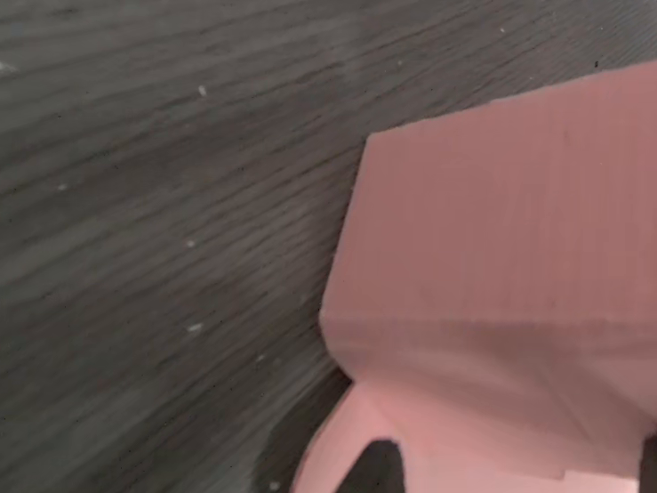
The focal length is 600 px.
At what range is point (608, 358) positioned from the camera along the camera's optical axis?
79 millimetres

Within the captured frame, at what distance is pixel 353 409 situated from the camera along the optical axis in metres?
0.140

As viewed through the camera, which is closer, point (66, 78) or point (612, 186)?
point (612, 186)

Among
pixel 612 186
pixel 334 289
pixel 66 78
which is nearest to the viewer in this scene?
pixel 612 186

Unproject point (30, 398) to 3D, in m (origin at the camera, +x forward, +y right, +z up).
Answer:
(0.108, -0.039, -0.019)

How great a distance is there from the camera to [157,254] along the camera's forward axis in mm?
117

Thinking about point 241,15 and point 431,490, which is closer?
point 241,15

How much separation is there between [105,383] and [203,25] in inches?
2.30

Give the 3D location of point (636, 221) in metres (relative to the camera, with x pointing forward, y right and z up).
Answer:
(0.078, 0.044, 0.003)

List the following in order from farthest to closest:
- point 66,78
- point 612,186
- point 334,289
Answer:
point 334,289 → point 66,78 → point 612,186

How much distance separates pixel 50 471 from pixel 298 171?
5.8cm

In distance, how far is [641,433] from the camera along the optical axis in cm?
9.0

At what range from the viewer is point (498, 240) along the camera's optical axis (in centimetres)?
9.8

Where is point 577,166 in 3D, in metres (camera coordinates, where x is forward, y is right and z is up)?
(0.090, 0.040, 0.011)

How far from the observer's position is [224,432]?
0.125 metres

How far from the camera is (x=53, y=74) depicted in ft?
0.347

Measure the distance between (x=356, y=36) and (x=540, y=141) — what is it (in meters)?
0.059

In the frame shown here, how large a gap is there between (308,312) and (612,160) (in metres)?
0.072

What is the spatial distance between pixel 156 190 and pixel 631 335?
0.267 ft

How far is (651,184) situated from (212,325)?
0.081 m

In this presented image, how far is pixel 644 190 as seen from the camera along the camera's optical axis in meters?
0.079

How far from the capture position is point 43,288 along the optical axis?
107 millimetres

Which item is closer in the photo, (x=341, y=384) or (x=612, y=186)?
(x=612, y=186)
